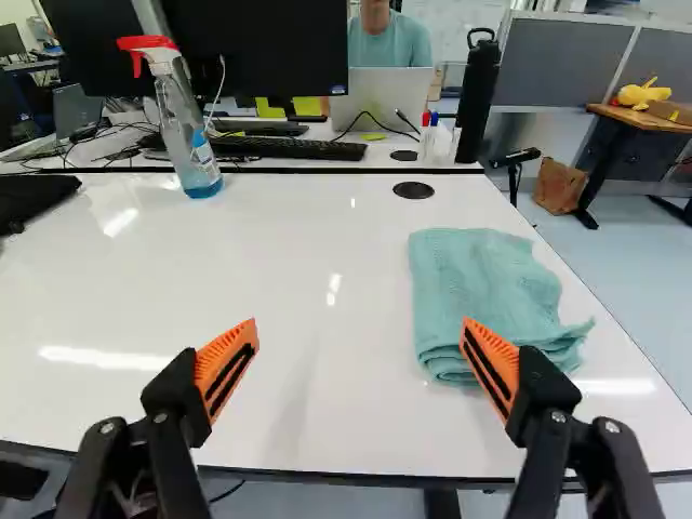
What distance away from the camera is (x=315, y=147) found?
70.3 centimetres

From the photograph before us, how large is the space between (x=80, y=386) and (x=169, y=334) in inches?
3.17

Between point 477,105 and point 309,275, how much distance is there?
0.575m

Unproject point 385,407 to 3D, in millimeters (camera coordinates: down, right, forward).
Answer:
(119, 25, 219)

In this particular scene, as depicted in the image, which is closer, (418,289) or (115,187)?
(418,289)

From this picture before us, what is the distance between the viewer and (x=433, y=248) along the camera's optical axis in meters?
0.371

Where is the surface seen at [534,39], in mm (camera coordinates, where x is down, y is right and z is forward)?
(-1200, 941, 1312)

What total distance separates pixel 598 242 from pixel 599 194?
81.2 cm

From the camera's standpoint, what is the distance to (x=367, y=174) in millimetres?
642

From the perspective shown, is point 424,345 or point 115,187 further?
point 115,187

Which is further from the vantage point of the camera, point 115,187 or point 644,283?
point 644,283

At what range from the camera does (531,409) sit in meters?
0.110

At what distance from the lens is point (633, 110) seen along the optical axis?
4.633ft

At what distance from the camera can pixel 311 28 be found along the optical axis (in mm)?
531

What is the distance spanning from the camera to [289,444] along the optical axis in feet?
0.648

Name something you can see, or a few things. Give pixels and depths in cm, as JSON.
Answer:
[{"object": "towel", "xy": [480, 293], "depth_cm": 29.3}, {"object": "white table", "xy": [270, 324], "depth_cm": 28.7}]

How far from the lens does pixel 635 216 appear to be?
1.960 metres

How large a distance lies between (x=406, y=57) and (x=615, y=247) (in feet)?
6.049
